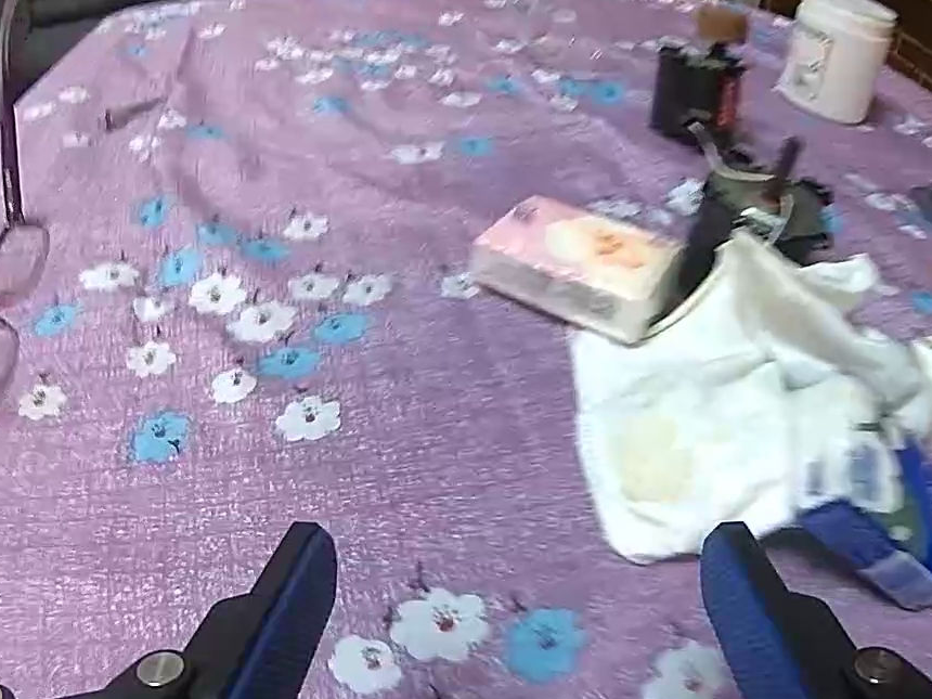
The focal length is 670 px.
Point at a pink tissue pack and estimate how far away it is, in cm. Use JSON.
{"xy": [578, 262], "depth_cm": 26.0}
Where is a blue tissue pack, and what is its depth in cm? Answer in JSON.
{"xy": [881, 539], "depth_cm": 16.9}
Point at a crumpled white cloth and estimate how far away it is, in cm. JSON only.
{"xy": [740, 387], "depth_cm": 22.4}
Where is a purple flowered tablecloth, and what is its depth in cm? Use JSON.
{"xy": [198, 495], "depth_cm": 19.1}
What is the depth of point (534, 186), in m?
0.343
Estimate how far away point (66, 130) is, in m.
0.349
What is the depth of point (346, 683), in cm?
15.7
